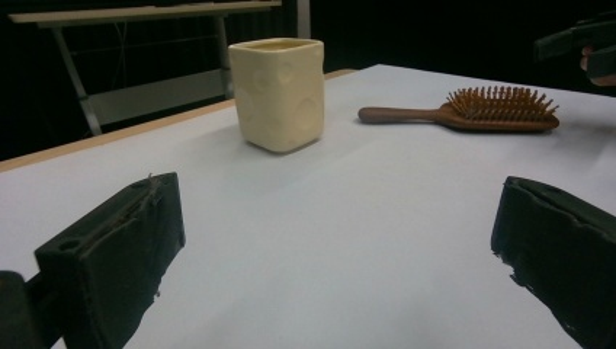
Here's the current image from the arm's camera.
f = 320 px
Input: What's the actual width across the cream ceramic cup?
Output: roughly 96 mm
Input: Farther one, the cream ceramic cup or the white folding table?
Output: the cream ceramic cup
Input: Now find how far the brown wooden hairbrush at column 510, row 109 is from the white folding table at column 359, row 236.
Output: roughly 287 mm
